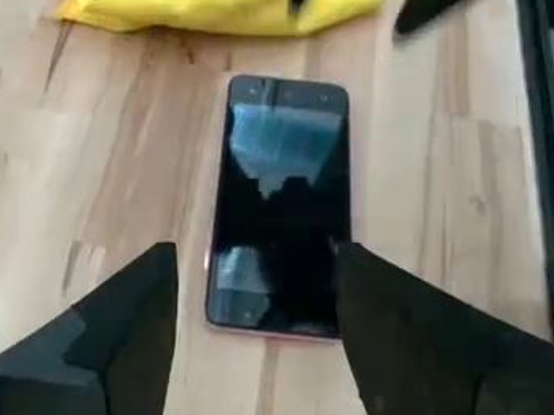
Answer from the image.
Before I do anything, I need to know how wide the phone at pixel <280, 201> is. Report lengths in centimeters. Close to 7.2 cm.
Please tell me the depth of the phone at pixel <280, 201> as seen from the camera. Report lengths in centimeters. 27.7 cm.
